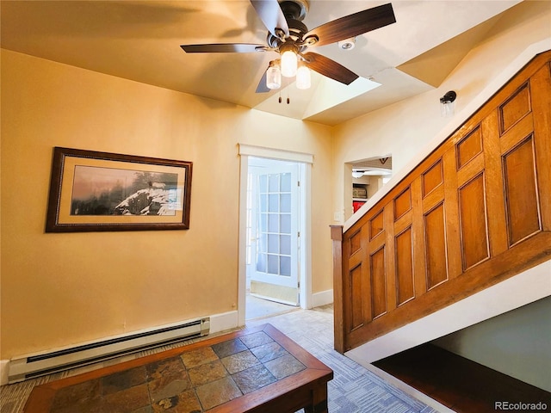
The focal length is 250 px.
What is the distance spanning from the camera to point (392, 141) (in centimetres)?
300

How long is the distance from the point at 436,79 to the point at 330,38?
1.72 m

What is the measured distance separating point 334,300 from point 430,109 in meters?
2.24

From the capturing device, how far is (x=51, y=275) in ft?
6.90

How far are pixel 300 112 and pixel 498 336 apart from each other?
3128 millimetres

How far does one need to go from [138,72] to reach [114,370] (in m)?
2.41

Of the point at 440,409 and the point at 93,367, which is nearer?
the point at 440,409

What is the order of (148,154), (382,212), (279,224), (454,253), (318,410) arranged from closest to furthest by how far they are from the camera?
(318,410)
(454,253)
(382,212)
(148,154)
(279,224)

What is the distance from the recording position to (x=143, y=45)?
1.97m

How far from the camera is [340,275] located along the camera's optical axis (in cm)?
232

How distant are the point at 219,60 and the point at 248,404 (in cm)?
246

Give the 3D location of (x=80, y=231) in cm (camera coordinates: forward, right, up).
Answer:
(220, -175, -22)

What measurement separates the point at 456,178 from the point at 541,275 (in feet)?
2.19

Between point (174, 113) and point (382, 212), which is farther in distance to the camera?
point (174, 113)

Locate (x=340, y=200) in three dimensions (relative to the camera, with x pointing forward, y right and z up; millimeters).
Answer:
(3658, 967, 83)

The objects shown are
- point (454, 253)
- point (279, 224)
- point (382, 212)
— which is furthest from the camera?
point (279, 224)

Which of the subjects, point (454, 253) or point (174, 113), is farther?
point (174, 113)

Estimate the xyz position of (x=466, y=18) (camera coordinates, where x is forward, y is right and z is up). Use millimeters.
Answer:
(1669, 1294, 1277)

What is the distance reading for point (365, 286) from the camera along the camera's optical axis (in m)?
2.14

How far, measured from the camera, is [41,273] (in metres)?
2.07

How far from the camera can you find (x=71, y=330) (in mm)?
2170

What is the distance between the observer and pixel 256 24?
5.68 ft

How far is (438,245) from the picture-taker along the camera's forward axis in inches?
66.7
